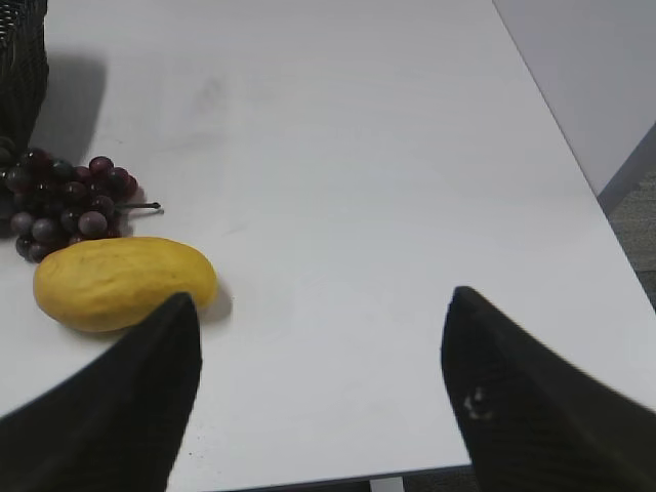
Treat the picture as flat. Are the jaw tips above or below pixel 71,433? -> above
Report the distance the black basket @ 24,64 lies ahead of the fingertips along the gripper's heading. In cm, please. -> 36.5 cm
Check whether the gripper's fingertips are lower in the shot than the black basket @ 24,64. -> yes
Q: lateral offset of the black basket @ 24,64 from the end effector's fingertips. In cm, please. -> 25.4 cm to the left
